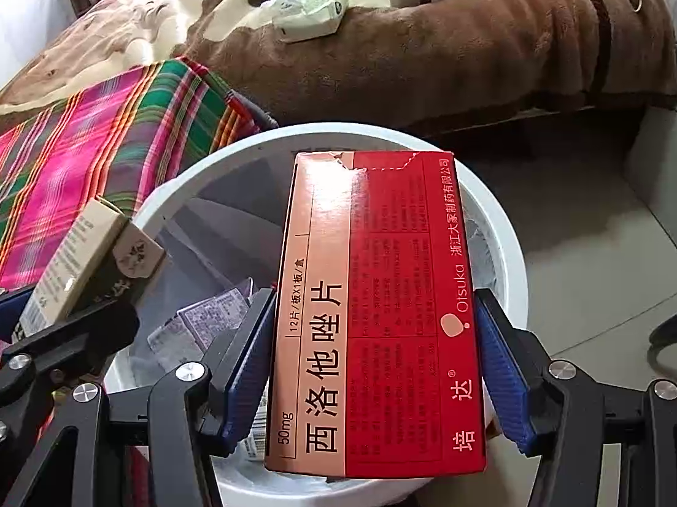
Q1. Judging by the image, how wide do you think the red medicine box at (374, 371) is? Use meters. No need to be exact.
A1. 0.06

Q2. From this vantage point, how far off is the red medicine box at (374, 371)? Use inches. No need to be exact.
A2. 4

